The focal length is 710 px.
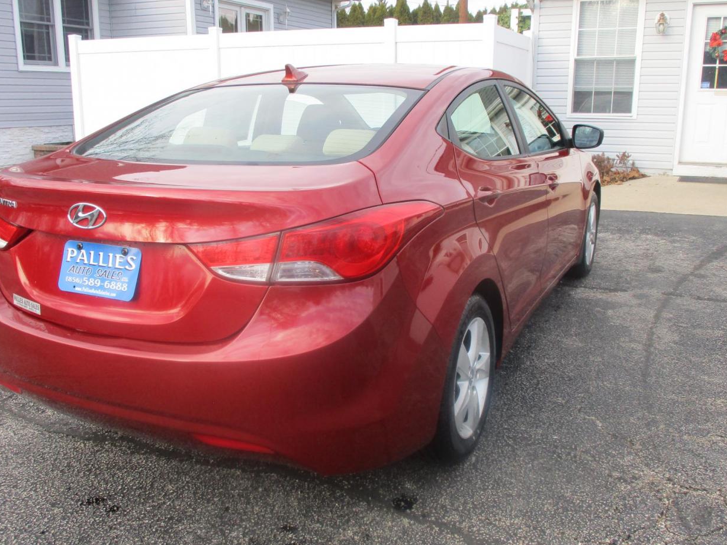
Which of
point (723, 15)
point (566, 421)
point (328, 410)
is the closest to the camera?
point (328, 410)

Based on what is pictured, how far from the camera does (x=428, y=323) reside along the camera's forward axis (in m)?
2.23

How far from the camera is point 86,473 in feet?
8.74

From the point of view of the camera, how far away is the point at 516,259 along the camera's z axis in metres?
3.11

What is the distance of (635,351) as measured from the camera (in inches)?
152

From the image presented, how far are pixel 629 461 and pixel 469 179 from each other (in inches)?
48.6

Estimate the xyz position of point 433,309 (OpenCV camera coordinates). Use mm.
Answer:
(219, 117, 2246)

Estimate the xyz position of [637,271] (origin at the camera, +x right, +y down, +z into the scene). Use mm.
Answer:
(2151, -10, 5577)

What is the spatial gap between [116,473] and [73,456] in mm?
242

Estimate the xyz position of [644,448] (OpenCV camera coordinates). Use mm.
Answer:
(1110, 694, 2823)

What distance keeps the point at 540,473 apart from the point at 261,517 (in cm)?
103

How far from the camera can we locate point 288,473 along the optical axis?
2.34 metres

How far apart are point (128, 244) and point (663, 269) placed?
4.68 meters

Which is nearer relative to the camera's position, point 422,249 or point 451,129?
point 422,249

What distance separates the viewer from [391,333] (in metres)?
2.08

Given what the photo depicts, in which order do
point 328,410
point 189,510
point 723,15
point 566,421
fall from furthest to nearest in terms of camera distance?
point 723,15
point 566,421
point 189,510
point 328,410

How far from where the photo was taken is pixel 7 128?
40.8 ft

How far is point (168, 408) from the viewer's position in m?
2.08

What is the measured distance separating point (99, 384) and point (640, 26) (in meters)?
10.5

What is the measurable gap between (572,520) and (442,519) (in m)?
0.42

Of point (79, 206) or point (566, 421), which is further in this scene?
point (566, 421)

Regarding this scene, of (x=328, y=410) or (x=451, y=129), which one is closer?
(x=328, y=410)

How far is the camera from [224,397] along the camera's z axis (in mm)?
2007
